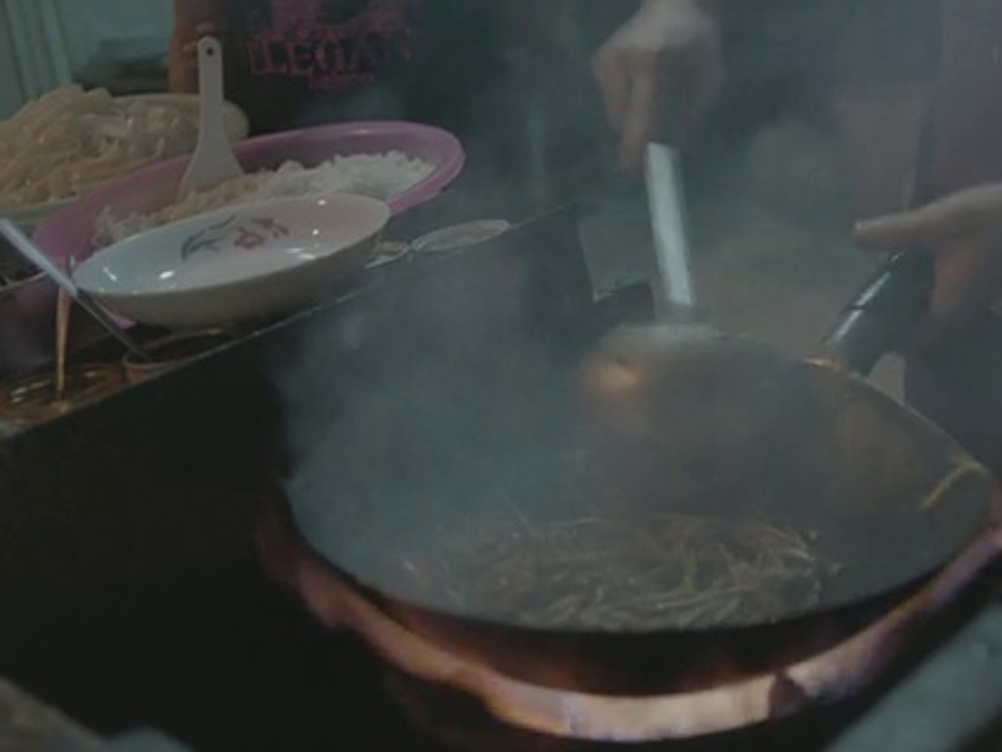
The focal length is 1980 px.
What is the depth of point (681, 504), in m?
1.23
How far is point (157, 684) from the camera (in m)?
1.09
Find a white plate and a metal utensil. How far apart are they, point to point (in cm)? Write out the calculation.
White plate: at (235, 261), depth ≈ 130.7 cm
Metal utensil: at (669, 230), depth ≈ 125.7 cm
Difference across the image ≈ 28.9 cm
Depth difference = 130.7 - 125.7 = 5.0 cm
Total distance = sqrt(difference across the image^2 + depth difference^2) = sqrt(28.9^2 + 5.0^2) = 29.3 cm
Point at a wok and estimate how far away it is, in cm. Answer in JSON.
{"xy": [648, 474], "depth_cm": 122.0}
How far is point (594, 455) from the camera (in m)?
1.24
